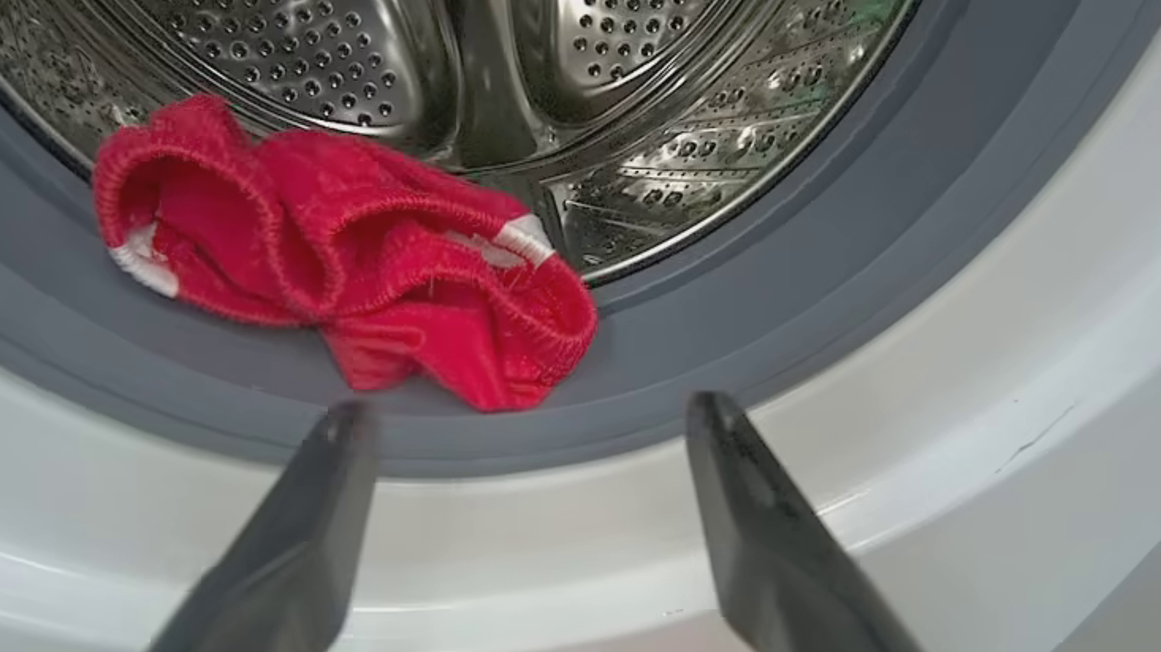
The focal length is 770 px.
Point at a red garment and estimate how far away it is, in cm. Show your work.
Location: (342, 261)
Edges: (96, 159), (584, 353)
Size in the image = √((584 - 96)² + (353 - 159)²) = 525 px
Actual size ≈ 13.9 cm
Distance = focal length · actual size / size in the image = 770 · 13.9 / 525 = 20.4 cm
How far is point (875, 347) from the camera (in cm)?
23.2
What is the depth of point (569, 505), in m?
0.254
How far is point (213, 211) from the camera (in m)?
0.201
